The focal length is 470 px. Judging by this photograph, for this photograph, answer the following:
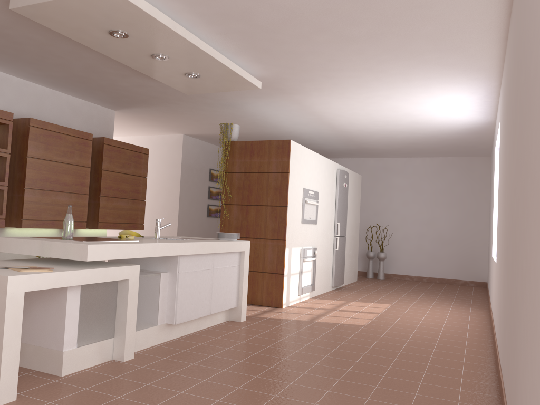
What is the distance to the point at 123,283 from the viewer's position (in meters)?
3.19

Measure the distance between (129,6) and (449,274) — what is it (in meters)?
7.98

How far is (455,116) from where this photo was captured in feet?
19.9

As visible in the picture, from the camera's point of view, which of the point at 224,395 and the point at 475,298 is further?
the point at 475,298

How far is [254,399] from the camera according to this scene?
2596mm

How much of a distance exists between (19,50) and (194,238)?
7.98 ft

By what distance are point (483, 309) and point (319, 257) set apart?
89.6 inches

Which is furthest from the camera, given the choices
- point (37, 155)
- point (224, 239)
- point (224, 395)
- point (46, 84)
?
point (46, 84)

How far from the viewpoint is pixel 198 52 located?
12.6 feet

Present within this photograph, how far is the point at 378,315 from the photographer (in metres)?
5.39

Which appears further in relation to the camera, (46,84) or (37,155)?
(46,84)

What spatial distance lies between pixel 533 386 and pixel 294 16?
2854mm

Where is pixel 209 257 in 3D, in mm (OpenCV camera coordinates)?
(-534, 479, 4102)

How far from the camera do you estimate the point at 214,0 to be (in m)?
3.23

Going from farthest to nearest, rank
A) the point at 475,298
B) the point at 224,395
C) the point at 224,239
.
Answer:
1. the point at 475,298
2. the point at 224,239
3. the point at 224,395

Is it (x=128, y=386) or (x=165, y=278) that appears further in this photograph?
(x=165, y=278)

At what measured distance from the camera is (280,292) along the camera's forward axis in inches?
216

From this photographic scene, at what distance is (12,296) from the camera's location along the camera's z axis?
238cm

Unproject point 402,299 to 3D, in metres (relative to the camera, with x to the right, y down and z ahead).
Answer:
(1.90, 1.40, 6.74)

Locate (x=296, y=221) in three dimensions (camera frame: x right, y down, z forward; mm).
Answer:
(325, 239, 5818)

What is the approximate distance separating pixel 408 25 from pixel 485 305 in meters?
4.59

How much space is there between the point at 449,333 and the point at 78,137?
15.5 ft

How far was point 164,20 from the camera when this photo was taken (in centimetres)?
333
